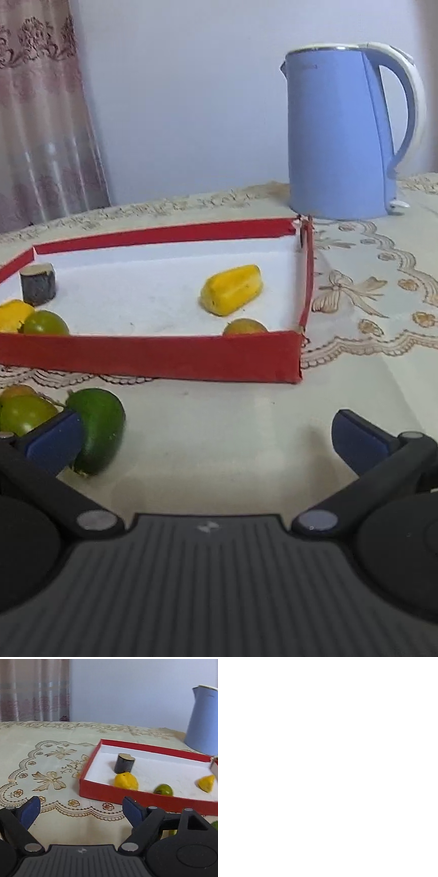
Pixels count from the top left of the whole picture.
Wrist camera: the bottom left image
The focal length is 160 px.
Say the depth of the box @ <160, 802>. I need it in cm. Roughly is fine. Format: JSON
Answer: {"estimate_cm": 24}
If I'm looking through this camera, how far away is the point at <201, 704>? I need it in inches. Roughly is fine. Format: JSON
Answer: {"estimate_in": 18}
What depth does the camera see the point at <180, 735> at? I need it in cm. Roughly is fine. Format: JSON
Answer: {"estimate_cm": 65}
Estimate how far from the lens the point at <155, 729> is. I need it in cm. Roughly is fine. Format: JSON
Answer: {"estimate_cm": 67}
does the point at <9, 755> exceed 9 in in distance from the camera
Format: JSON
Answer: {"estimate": true}
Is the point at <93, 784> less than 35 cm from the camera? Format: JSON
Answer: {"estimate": true}
